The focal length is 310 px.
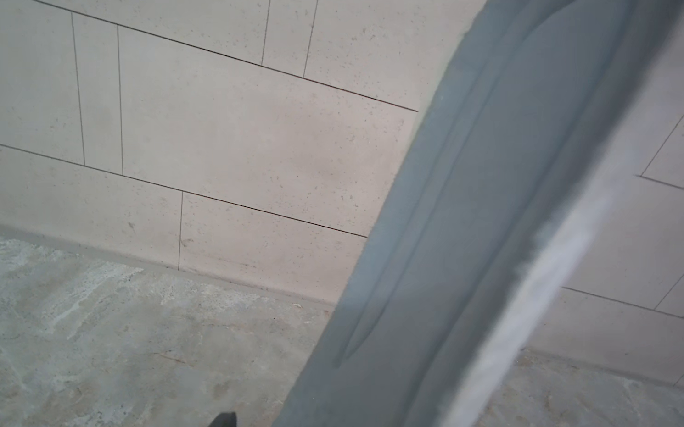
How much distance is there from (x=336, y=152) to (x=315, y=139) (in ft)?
0.075

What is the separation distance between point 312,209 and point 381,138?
91 mm

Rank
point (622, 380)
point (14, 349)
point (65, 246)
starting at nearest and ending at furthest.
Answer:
point (14, 349)
point (65, 246)
point (622, 380)

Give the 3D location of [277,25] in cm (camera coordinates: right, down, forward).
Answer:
(-5.4, -14.2, 26.4)

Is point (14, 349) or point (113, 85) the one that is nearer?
point (14, 349)

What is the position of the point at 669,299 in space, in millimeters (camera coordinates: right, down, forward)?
(359, 90, 361)

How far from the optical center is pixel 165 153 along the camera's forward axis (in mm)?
291

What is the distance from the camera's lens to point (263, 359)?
230 millimetres

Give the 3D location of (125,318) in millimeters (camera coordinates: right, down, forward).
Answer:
(-175, 79, 228)

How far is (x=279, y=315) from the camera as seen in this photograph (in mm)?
279

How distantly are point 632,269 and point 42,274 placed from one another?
1.892 feet

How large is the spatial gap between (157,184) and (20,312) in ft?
0.473

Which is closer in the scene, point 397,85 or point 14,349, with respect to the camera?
point 14,349

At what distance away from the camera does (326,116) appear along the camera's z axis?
0.287 m

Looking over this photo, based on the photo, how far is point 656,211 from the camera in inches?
12.92

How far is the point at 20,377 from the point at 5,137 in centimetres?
23.2

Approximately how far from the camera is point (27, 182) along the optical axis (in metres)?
0.291

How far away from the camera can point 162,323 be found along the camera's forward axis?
0.234 meters

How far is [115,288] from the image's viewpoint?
25.4 cm

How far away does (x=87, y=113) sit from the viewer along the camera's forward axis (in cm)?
27.6

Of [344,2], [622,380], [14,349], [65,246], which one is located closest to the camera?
[14,349]

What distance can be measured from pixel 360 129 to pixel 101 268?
0.888ft

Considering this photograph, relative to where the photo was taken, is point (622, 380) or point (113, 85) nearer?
point (113, 85)
